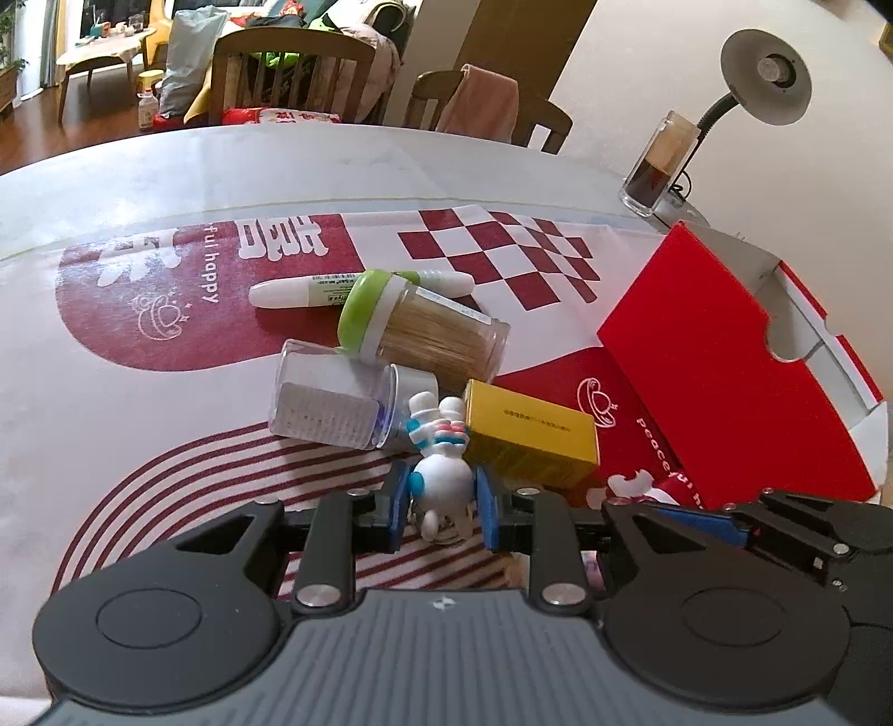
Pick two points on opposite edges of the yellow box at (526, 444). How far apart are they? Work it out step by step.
Actual size ~ 4.1 cm
Edges: (515, 480), (540, 400)
Apparent size = sqrt((540 - 515)**2 + (480 - 400)**2) = 84 px
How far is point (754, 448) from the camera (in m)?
0.190
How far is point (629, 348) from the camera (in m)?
0.268
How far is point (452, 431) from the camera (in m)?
0.148
